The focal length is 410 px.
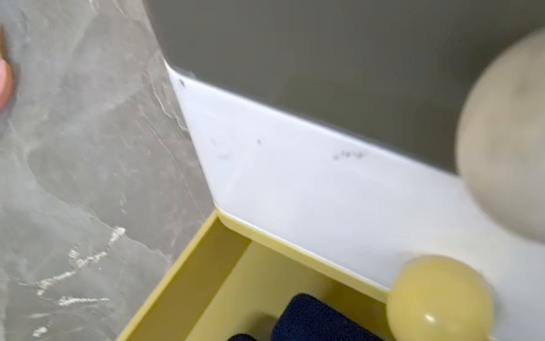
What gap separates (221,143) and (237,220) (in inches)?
1.95

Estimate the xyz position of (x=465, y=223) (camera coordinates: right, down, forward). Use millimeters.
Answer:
(48, 13, 103)

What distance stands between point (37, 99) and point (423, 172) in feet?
1.12

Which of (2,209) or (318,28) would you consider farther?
(2,209)

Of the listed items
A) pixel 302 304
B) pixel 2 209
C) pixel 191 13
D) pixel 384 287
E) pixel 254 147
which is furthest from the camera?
pixel 2 209

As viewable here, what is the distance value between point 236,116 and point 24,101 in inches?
11.76

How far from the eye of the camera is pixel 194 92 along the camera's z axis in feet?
0.41

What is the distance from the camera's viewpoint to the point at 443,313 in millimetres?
110

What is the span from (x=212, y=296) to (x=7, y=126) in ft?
0.74

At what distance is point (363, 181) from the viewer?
0.11 metres

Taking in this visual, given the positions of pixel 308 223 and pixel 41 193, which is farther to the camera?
pixel 41 193

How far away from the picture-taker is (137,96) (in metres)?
0.34

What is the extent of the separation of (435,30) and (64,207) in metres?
0.27

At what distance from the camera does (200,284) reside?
0.21 meters

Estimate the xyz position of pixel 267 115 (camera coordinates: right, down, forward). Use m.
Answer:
(-0.001, -0.013, 0.113)

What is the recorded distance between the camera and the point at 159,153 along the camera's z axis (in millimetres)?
304

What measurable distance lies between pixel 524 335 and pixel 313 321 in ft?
0.26

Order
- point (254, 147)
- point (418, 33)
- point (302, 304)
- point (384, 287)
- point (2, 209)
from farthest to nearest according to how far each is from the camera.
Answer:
point (2, 209)
point (302, 304)
point (384, 287)
point (254, 147)
point (418, 33)

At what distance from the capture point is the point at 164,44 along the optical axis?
115 millimetres

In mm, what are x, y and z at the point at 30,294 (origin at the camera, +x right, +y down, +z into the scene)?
(-150, 72, 246)

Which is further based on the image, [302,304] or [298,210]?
[302,304]

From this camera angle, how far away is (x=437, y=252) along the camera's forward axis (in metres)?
0.12

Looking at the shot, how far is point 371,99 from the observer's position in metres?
0.09
